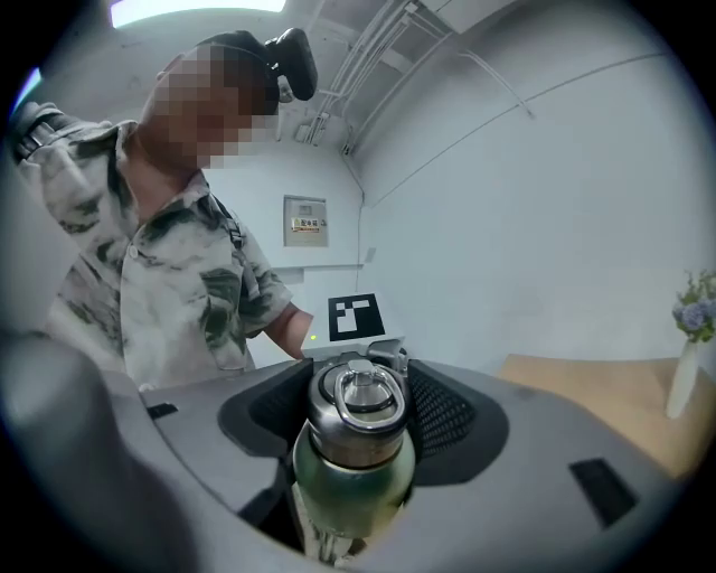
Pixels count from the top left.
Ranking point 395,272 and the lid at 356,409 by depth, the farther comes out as point 395,272.
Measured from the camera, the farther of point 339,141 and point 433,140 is point 339,141.
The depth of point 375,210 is 1.88 m.
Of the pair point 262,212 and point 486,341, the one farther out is point 262,212.
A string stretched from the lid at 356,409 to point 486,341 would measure 1.22 m.
